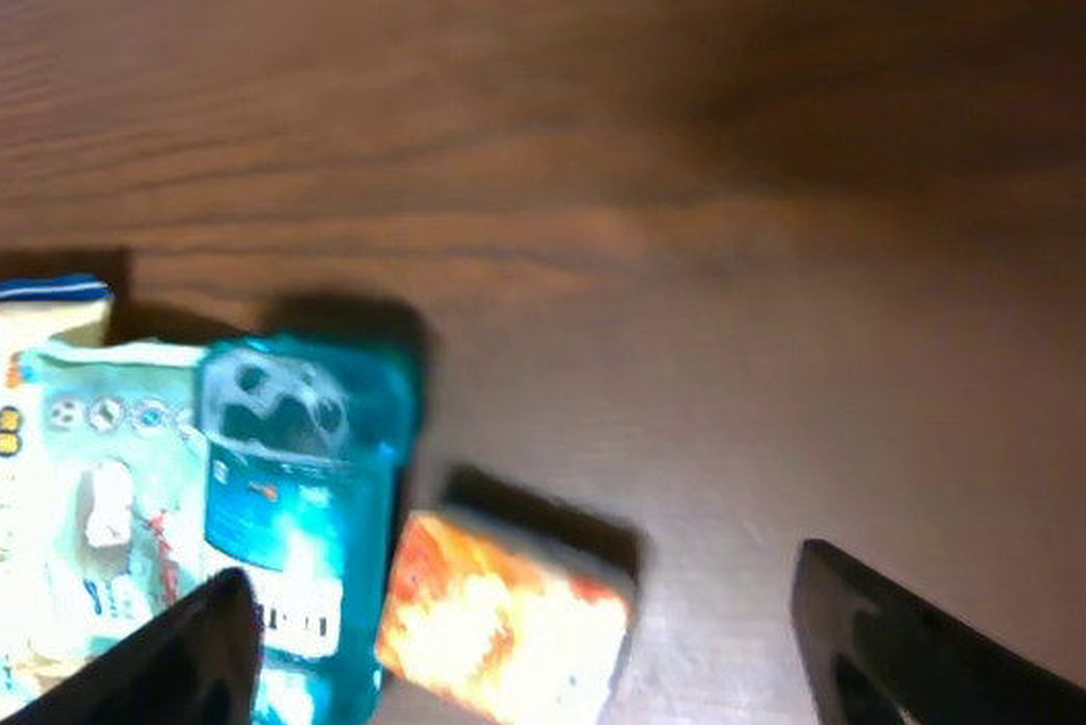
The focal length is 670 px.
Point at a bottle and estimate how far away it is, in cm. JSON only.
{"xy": [300, 525], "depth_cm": 20.0}
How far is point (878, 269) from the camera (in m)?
0.179
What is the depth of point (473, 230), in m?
0.213
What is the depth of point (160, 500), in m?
0.227
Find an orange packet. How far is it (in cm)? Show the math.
Position in the image: (504, 608)
Endpoints: (390, 591), (618, 668)
Span in the image = √((618 − 390)² + (668 − 591)²) = 241 px
Real span ≈ 6.9 cm
Distance from the camera = focal length × real span ÷ span in the image = 670 × 6.9 ÷ 241 = 19.2 cm
